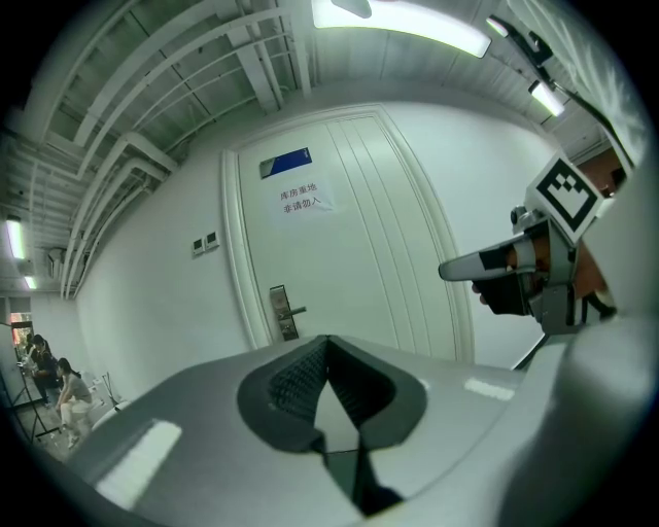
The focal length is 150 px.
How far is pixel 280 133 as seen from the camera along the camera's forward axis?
0.759m

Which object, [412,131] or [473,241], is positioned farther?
[412,131]

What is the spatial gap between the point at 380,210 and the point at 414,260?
280mm

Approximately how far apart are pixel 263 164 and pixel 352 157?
0.489 meters

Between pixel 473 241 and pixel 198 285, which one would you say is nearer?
pixel 473 241

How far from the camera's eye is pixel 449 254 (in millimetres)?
636

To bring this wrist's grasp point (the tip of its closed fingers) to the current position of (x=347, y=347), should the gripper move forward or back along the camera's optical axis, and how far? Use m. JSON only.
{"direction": "back", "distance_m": 0.024}

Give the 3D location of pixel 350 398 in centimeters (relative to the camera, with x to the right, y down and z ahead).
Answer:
(1.3, 8.5, 7.8)

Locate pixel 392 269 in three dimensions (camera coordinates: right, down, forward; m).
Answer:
(0.280, 0.031, 0.659)

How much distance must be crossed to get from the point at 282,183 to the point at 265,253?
365mm

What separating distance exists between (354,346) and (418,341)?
74.0cm

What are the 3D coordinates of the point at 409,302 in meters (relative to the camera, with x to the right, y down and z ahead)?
(0.357, 0.179, 0.642)

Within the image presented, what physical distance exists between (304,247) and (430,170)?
78.4cm

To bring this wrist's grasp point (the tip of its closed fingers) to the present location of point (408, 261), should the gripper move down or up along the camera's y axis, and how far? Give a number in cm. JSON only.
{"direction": "up", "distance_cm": 5.4}

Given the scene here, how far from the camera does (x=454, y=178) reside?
0.666 metres

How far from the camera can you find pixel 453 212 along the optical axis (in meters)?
0.649

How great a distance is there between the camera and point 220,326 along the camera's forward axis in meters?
0.679

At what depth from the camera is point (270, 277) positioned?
0.685m

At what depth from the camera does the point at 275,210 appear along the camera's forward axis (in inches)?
28.05

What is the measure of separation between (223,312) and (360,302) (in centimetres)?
67.7

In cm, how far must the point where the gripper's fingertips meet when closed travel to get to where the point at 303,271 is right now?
58.3

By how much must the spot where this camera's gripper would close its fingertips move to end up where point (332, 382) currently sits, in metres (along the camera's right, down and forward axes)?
(-0.006, 0.033, -0.014)

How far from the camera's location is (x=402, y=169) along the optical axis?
696 mm

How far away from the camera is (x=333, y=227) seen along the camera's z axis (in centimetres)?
69.0
